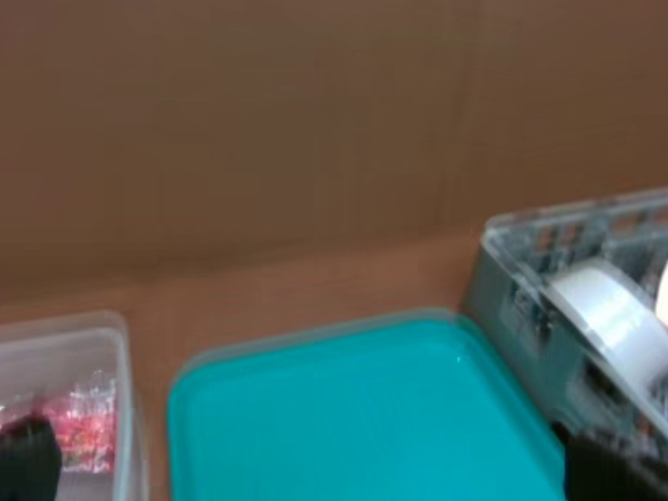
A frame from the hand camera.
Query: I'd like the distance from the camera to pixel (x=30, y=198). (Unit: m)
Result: 0.540 m
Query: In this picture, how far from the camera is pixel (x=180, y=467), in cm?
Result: 41.5 cm
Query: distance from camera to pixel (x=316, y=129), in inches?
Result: 22.7 in
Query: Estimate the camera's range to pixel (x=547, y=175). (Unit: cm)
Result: 70.1 cm
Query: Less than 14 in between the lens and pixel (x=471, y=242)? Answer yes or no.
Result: no
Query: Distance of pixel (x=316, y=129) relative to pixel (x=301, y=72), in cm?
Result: 6.5 cm
